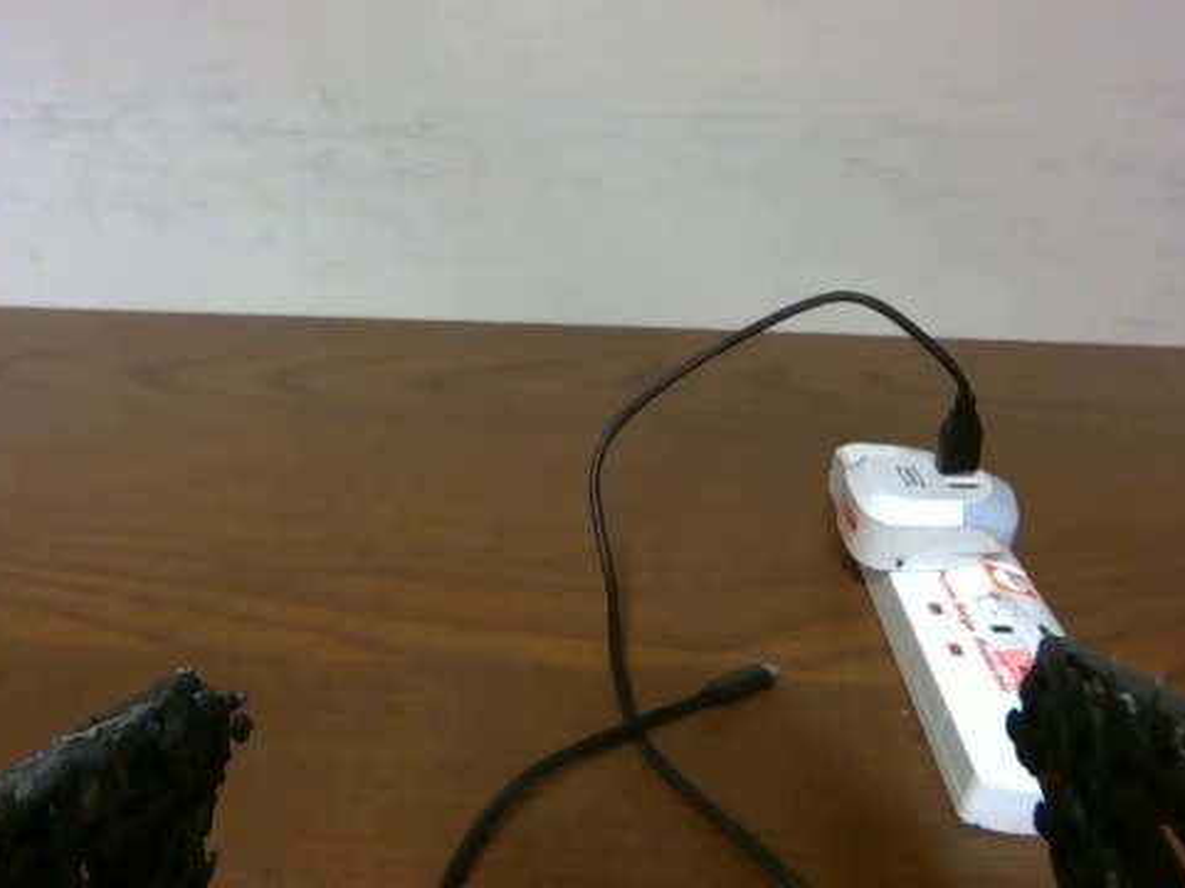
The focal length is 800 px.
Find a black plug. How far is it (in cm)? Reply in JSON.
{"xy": [961, 427], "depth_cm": 33.4}
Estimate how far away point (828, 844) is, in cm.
25.2
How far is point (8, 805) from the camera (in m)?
0.066
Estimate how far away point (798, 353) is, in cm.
56.9
